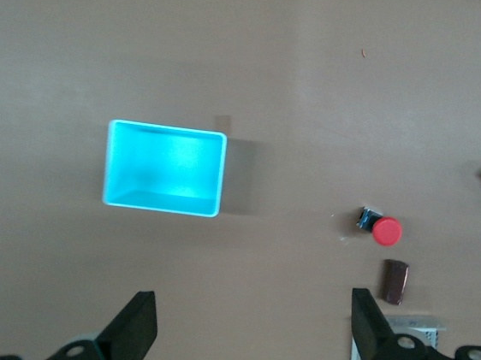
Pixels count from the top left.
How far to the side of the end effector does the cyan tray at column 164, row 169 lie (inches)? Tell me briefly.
I'd say 6.2 in left.
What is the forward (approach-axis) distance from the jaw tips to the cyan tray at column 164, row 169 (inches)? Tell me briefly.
The cyan tray at column 164, row 169: 13.2 in.
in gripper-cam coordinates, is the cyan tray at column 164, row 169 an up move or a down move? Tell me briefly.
It's up.
